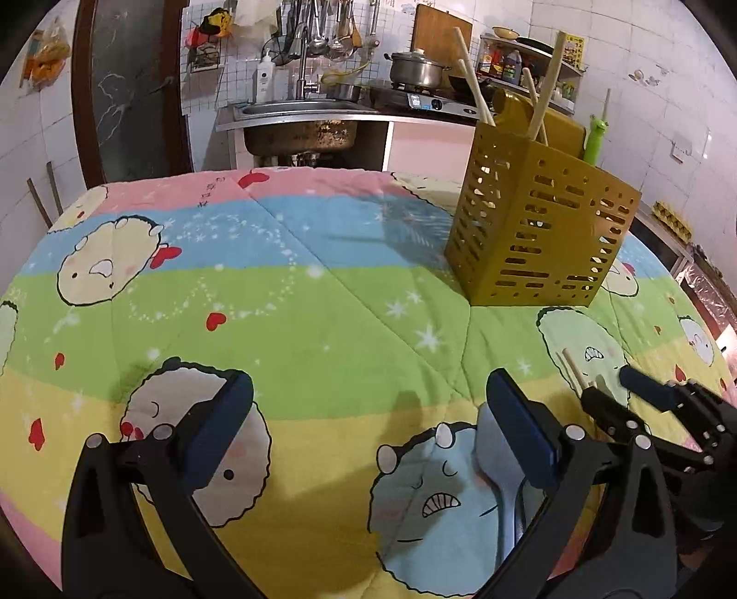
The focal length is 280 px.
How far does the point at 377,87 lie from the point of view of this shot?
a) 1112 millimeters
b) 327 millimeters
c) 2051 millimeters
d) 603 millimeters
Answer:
a
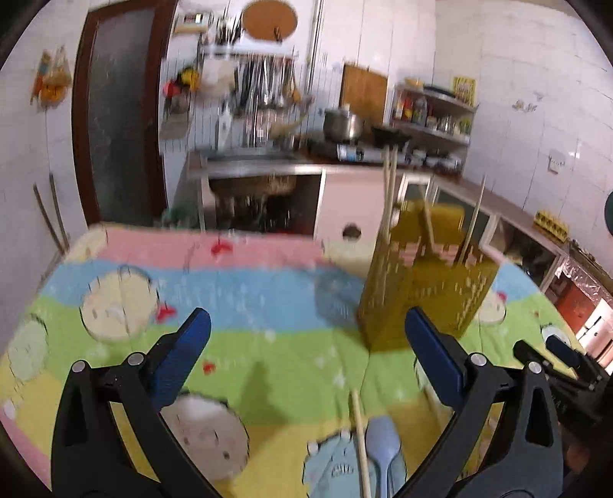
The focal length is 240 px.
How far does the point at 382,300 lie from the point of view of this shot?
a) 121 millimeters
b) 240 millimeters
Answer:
b
